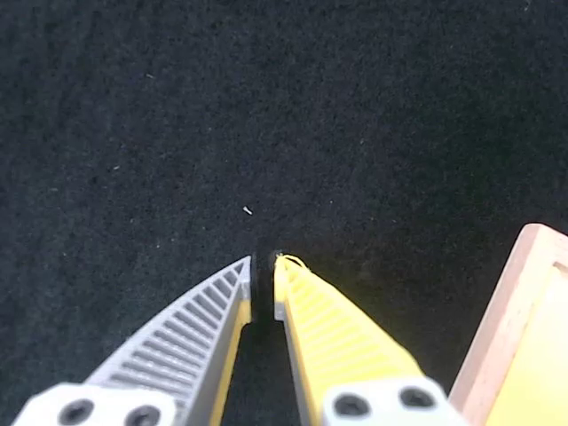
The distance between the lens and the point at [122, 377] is 7.9 cm.
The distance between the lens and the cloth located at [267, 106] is 13.8 cm.
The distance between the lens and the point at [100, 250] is 13.2 cm.
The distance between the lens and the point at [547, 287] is 13.5 cm.
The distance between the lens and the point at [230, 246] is 13.5 cm.
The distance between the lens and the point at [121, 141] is 13.4 cm.
